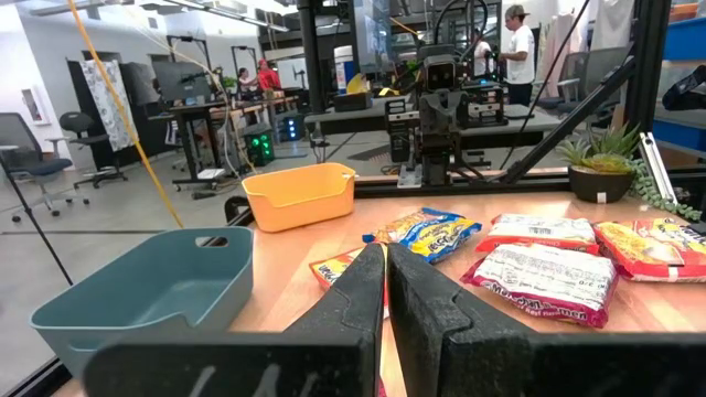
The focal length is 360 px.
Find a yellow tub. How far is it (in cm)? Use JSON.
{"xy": [317, 203], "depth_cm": 64.0}
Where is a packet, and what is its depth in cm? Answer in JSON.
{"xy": [565, 233], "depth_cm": 44.7}
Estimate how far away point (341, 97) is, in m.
1.165
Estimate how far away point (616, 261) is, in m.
0.414
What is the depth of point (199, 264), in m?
0.473
